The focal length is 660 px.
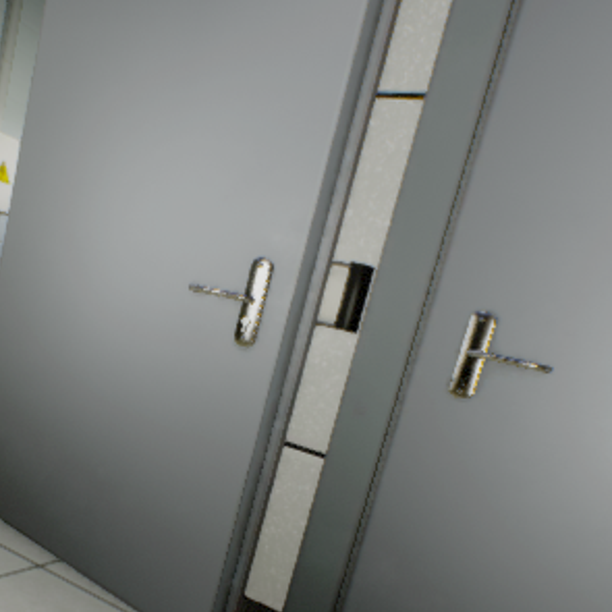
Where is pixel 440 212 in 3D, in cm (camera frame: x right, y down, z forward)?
(33, -22, 190)

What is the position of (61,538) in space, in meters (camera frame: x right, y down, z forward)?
(-0.80, 0.75, 1.99)

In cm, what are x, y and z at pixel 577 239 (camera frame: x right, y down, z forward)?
(63, -13, 177)

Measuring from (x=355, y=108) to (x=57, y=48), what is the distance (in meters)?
1.21

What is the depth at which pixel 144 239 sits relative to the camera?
1998 millimetres

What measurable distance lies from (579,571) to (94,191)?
5.75 ft

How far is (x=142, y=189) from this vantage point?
2.04 meters

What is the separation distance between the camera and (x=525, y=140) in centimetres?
186

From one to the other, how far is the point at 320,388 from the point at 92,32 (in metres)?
1.37

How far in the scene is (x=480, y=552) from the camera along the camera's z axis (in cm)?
172

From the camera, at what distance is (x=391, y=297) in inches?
75.2

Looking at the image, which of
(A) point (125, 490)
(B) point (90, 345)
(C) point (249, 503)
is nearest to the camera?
(C) point (249, 503)

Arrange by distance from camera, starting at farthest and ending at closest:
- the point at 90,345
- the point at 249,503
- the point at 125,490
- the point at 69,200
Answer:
the point at 69,200 → the point at 90,345 → the point at 125,490 → the point at 249,503

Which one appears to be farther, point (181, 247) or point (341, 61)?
point (181, 247)

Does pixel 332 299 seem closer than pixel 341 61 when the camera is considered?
No

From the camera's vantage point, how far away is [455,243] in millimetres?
1877

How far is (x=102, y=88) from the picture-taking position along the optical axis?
221cm

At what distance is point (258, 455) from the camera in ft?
5.51

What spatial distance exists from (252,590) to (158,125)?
142 cm

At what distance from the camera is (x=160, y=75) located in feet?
6.78

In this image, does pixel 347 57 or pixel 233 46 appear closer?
pixel 347 57

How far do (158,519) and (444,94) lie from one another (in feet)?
4.47

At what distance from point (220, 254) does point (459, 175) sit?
64cm
